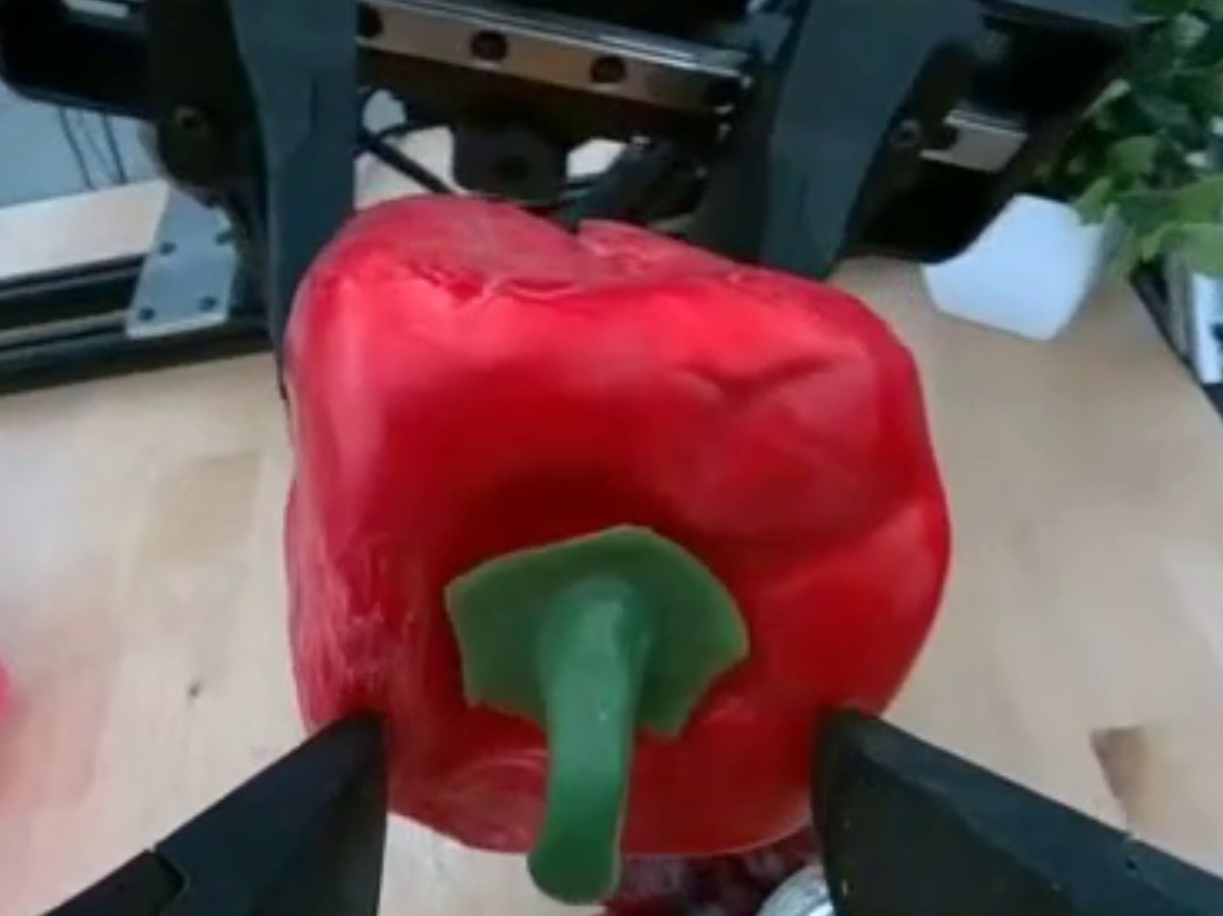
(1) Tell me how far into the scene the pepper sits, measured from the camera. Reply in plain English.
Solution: From where the picture was taken, the pepper is about 3.9 in away.
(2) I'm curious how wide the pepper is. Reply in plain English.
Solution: The physical width of the pepper comes out to 2.6 in.
